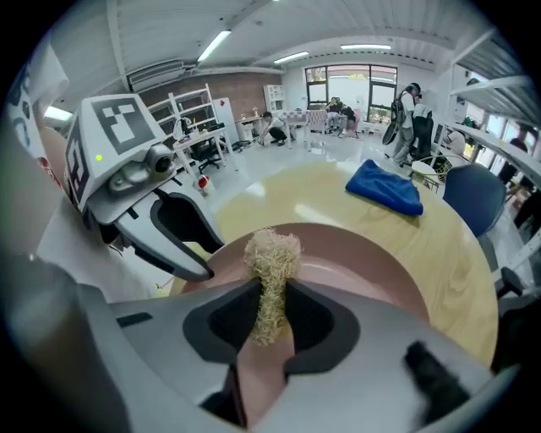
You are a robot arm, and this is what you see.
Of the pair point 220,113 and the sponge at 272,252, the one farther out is point 220,113.
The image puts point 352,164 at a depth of 29.6cm.
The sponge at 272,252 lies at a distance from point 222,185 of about 204.2cm.
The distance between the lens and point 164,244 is 8.8cm.
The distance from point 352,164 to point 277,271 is 33.9cm.
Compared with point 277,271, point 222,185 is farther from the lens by 181.5cm.
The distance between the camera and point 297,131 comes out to 328.3cm.
